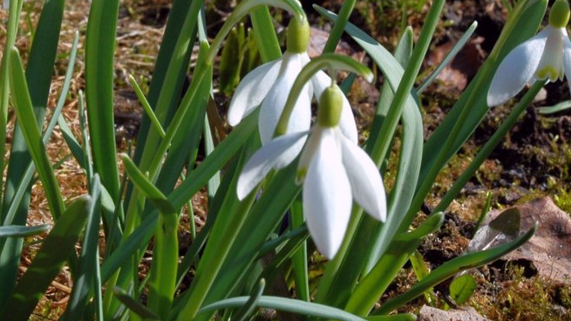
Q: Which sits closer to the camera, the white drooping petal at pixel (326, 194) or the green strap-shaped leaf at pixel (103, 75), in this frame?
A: The white drooping petal.
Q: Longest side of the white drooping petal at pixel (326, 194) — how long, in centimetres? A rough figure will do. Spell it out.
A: Two centimetres.
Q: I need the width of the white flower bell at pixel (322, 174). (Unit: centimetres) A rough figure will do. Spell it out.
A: Two centimetres.
